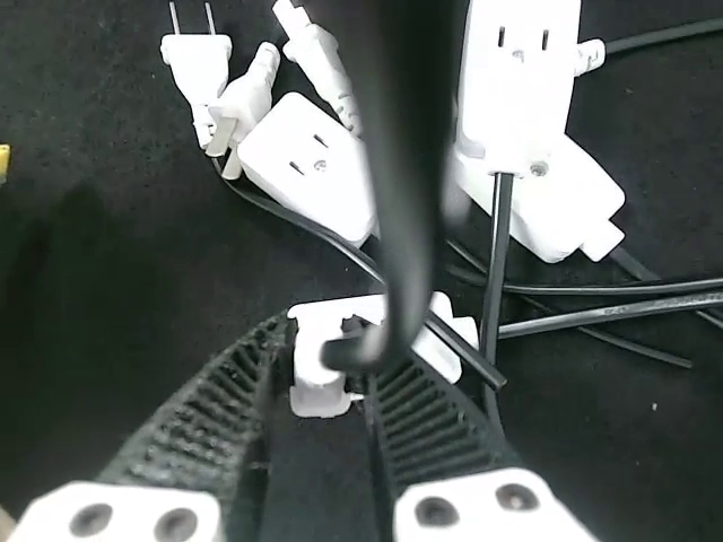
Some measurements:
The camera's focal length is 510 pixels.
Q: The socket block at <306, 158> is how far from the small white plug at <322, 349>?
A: 71 mm
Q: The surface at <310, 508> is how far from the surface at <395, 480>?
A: 87 mm
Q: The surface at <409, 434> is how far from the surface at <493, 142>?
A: 95 mm
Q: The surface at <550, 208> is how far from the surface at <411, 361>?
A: 75 mm
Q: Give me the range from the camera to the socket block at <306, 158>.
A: 165 mm
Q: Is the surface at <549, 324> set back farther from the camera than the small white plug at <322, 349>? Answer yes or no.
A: Yes
